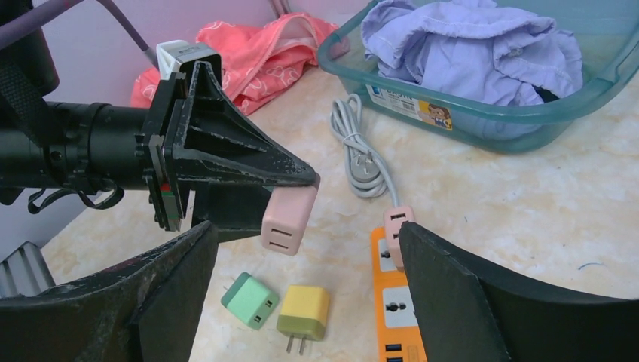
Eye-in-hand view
- Suppose the held plug located at <291, 216> gets packed so it sits right over the strip located at <395, 306>. In the photo, does the held plug located at <291, 216> move right or left?
= right
- Which way in the image should the strip located at <395, 306> be dragged so it ends up nearer the held plug located at <291, 216>, left or right?
= left
